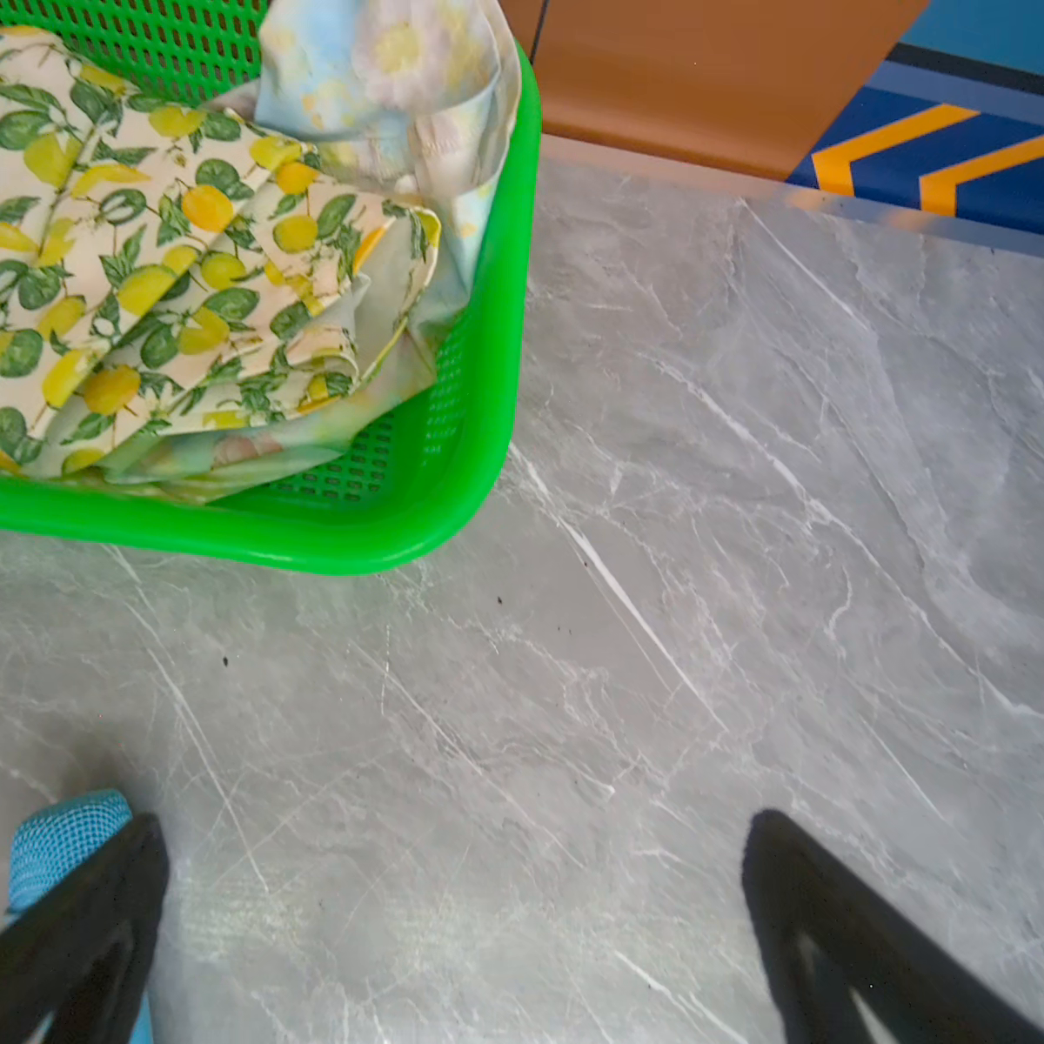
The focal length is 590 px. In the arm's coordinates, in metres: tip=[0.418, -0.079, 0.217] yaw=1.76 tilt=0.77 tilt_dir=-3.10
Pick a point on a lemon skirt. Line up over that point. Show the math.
Lemon skirt: pixel (80, 271)
Going straight down, the gripper lands at: (401, 745)
Error right in the picture ≈ -0.139 m
Error up in the picture ≈ 0.176 m
Picture right, in the arm's axes = (cos(yaw), sin(yaw)) = (cos(1.76), sin(1.76)) = (-0.188, 0.982)
Picture up, in the arm's axes = (-sin(yaw), cos(yaw)) = (-0.982, -0.188)
Move = error right × picture right + error up × picture up = -0.139 × (-0.188, 0.982) + 0.176 × (-0.982, -0.188) = (-0.147, -0.170) m
Goal = tip + move = (0.418, -0.079) + (-0.147, -0.170) = (0.271, -0.249) m
Length of the move = √((-0.147)² + (-0.170)²) = 0.225 m
Already lined up (within 0.02 m)? 0.225 ≥ 0.02, so no
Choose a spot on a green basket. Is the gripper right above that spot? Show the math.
Green basket: pixel (495, 381)
Going straight down, the gripper lands at: (401, 745)
Error right in the picture ≈ 0.028 m
Error up in the picture ≈ 0.134 m
Picture right, in the arm's axes = (cos(yaw), sin(yaw)) = (cos(1.76), sin(1.76)) = (-0.188, 0.982)
Picture up, in the arm's axes = (-sin(yaw), cos(yaw)) = (-0.982, -0.188)
Move = error right × picture right + error up × picture up = 0.028 × (-0.188, 0.982) + 0.134 × (-0.982, -0.188) = (-0.137, 0.002) m
Goal = tip + move = (0.418, -0.079) + (-0.137, 0.002) = (0.281, -0.077) m
Length of the move = √((-0.137)² + 0.002²) = 0.137 m
Lined up (within 0.02 m)? 0.137 ≥ 0.02, so no
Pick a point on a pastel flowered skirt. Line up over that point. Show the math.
Pastel flowered skirt: pixel (395, 70)
Going straight down, the gripper lands at: (401, 745)
Error right in the picture ≈ -0.015 m
Error up in the picture ≈ 0.292 m
Picture right, in the arm's axes = (cos(yaw), sin(yaw)) = (cos(1.76), sin(1.76)) = (-0.188, 0.982)
Picture up, in the arm's axes = (-sin(yaw), cos(yaw)) = (-0.982, -0.188)
Move = error right × picture right + error up × picture up = -0.015 × (-0.188, 0.982) + 0.292 × (-0.982, -0.188) = (-0.284, -0.070) m
Goal = tip + move = (0.418, -0.079) + (-0.284, -0.070) = (0.134, -0.149) m
Length of the move = √((-0.284)² + (-0.070)²) = 0.292 m
Already lined up (within 0.02 m)? 0.292 ≥ 0.02, so no
